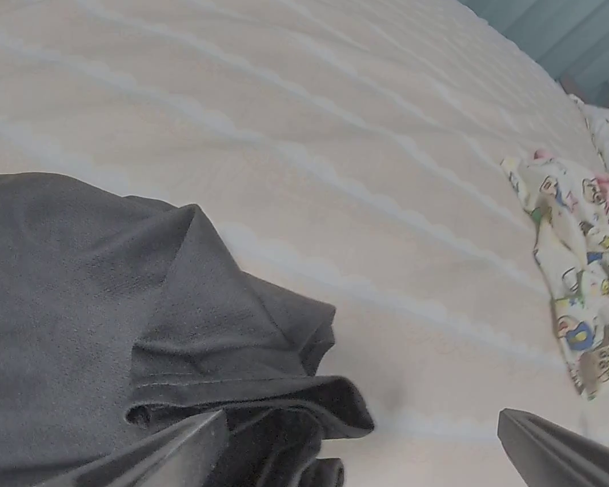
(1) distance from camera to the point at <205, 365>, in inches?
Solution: 5.2 inches
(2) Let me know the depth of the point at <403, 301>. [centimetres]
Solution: 19.5 centimetres
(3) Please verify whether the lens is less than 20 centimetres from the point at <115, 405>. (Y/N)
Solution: Y
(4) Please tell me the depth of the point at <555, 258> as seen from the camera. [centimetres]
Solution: 25.5 centimetres
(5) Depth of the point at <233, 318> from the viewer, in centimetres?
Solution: 14.4 centimetres
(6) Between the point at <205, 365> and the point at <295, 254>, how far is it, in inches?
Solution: 3.3 inches
